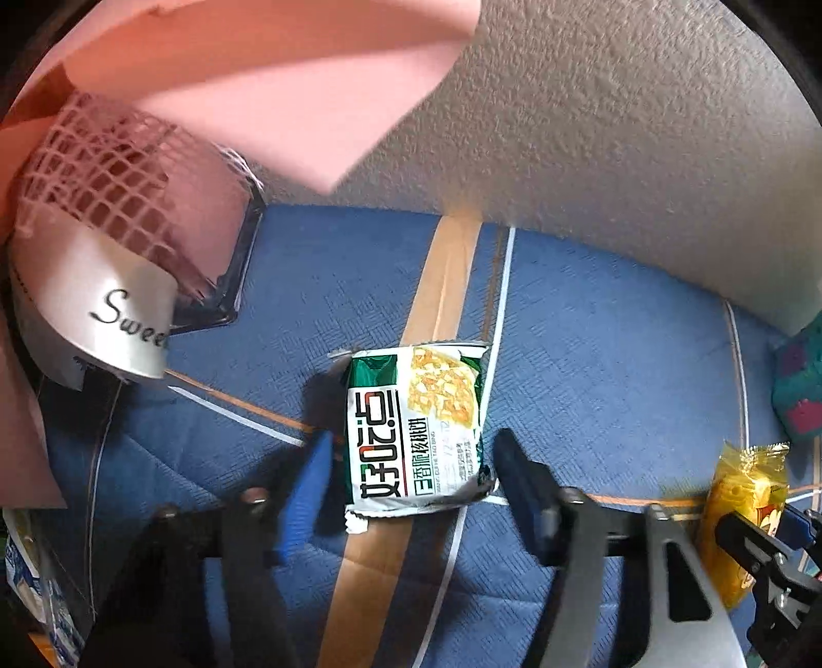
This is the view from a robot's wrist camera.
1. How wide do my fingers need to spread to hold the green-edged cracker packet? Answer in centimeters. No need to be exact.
~4 centimetres
